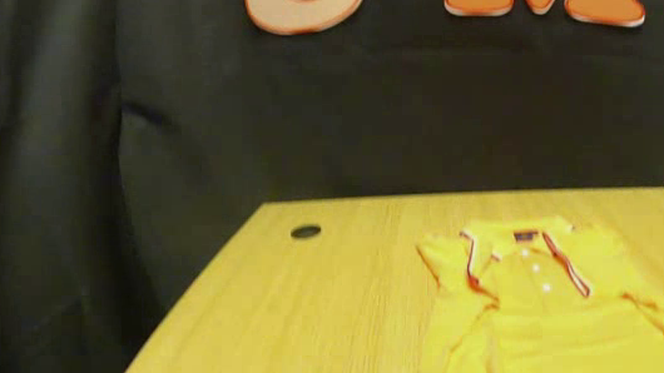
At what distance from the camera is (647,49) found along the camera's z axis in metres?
0.568

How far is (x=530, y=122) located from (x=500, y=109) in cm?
6.8

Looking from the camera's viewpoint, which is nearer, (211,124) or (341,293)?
(341,293)

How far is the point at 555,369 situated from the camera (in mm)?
287

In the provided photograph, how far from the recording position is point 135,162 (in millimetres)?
862

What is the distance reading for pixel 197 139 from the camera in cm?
88.7

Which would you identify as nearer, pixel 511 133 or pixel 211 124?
pixel 511 133

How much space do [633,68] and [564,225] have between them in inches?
16.14

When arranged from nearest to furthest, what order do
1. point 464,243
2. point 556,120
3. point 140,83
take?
point 464,243
point 556,120
point 140,83

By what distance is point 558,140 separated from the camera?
0.708 m

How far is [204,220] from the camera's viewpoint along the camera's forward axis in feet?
3.061

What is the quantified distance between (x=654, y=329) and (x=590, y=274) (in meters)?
0.136

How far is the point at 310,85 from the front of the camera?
2.593 ft

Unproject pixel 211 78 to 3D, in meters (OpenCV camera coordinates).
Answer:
(-0.278, -0.266, 0.828)

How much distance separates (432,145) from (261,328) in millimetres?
521

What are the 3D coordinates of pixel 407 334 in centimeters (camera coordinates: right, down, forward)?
(7.6, 18.2, 40.1)

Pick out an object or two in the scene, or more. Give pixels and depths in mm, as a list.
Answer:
- wooden table (262,338): 435 mm

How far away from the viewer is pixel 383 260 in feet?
1.892
